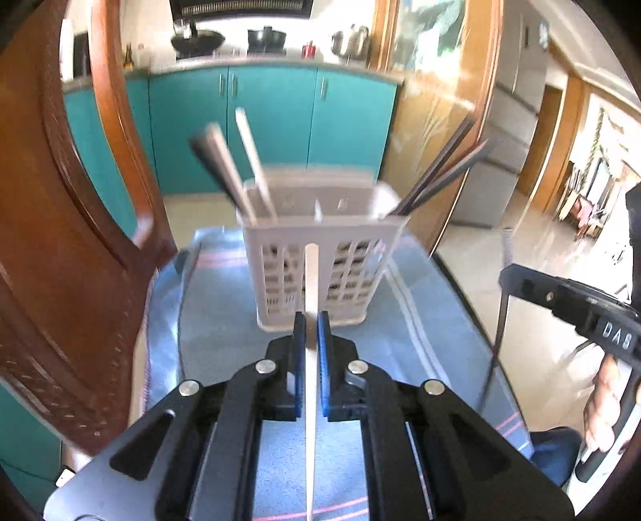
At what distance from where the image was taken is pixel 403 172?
1.09 metres

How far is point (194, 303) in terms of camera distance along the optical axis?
0.27 meters

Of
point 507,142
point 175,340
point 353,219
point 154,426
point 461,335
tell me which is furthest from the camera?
point 507,142

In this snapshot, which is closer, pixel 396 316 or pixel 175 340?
pixel 175 340

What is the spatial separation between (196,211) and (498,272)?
174.4cm

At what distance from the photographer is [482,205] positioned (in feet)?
4.30

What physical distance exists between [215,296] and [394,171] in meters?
1.17

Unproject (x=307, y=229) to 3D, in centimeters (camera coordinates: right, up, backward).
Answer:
(-0.2, 2.0, -16.6)

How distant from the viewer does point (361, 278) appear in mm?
212

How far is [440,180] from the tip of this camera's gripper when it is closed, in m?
0.12

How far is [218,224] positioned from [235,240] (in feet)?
2.88

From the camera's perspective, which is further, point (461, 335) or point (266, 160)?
point (266, 160)

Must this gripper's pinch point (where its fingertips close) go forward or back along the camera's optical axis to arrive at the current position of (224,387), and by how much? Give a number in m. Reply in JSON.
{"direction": "back", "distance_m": 0.059}

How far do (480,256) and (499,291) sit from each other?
283 mm

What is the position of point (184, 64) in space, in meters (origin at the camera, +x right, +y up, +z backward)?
(-0.585, 0.903, -0.764)

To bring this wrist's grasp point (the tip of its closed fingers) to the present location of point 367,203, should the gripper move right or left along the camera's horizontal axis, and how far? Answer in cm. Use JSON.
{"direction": "right", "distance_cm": 5.6}

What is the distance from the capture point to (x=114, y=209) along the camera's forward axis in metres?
0.78

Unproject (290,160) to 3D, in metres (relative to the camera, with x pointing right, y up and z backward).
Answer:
(-0.104, 0.508, -1.210)

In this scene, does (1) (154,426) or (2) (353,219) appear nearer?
(1) (154,426)

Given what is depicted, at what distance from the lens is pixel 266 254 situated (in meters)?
0.18

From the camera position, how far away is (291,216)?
23.3 centimetres

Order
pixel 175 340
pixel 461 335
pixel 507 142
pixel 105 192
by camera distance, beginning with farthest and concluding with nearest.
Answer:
pixel 507 142 > pixel 105 192 > pixel 461 335 > pixel 175 340

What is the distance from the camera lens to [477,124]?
1.855ft

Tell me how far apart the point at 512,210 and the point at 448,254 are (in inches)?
59.46

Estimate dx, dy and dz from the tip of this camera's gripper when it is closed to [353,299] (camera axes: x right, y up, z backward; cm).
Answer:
(4.2, -0.5, -10.2)

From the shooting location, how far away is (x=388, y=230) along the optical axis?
0.587 ft

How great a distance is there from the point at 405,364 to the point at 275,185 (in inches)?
9.18
